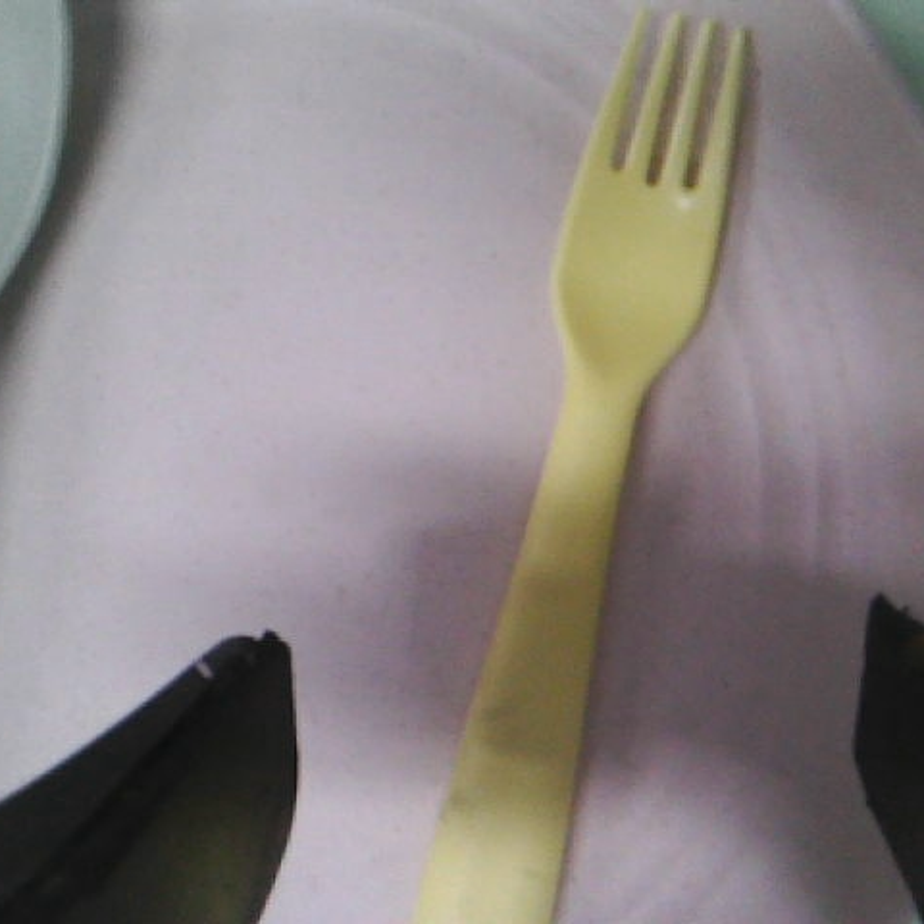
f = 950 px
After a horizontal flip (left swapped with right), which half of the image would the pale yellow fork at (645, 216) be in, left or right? Left.
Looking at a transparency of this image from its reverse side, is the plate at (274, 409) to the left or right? Right.
